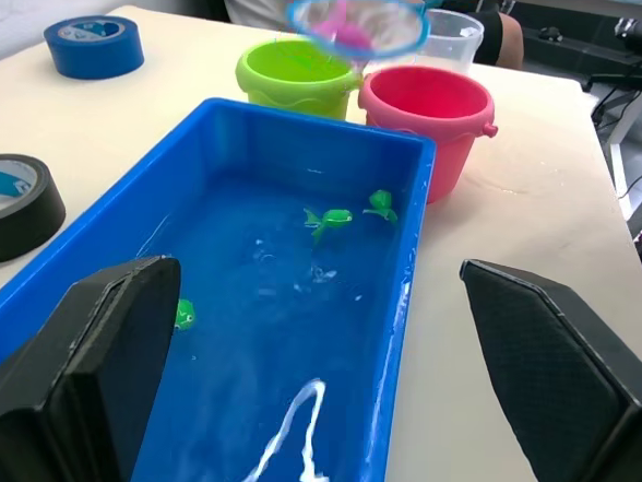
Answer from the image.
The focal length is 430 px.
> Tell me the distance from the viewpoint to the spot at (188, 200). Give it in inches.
13.1 in
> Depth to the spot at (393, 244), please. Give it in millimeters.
307 mm
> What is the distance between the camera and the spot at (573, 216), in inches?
15.4 in
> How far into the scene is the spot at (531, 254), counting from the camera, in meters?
0.349 m
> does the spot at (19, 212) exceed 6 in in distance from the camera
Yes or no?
Yes
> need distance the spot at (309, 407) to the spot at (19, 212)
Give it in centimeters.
23.3 cm
